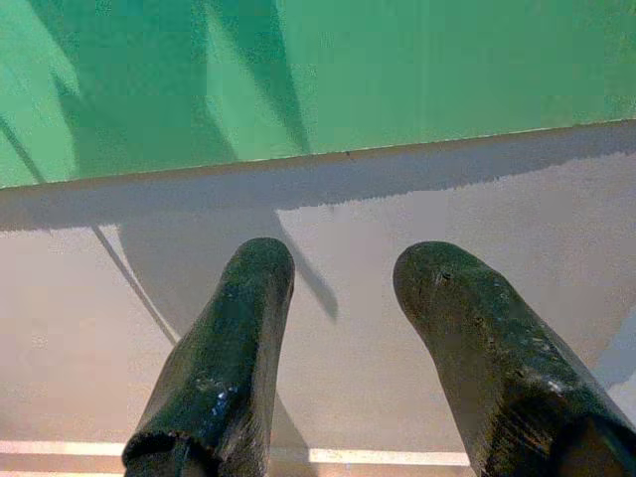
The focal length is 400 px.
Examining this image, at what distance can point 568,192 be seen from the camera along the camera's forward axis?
10.29 inches

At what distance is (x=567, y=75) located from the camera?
0.667ft

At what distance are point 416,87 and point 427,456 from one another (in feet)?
1.920

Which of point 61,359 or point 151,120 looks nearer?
point 151,120

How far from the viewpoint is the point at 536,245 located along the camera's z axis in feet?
0.972

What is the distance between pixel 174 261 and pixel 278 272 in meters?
0.271

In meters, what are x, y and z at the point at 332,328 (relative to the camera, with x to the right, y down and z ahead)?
(0.014, 0.090, 0.383)

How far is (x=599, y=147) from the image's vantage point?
237mm

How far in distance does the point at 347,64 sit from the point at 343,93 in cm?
1.6

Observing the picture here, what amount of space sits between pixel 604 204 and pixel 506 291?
0.253 metres

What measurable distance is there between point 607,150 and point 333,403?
1.344 feet

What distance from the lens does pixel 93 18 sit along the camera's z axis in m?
0.199

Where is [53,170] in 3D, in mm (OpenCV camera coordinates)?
(-175, -42, 264)

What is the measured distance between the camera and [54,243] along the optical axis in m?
0.332

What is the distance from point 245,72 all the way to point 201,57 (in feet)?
0.079

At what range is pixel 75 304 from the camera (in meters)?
0.392

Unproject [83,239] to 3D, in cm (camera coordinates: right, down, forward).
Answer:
(-19.2, 0.5, 32.7)

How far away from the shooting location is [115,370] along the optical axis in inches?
18.92

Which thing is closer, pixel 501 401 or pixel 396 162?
pixel 501 401

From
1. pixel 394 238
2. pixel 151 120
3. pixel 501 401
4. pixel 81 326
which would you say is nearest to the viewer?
pixel 501 401

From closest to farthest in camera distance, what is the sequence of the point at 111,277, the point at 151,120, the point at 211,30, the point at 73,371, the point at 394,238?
the point at 211,30 < the point at 151,120 < the point at 394,238 < the point at 111,277 < the point at 73,371

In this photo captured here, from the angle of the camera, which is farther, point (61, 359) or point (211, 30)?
point (61, 359)

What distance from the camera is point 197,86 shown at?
8.65 inches
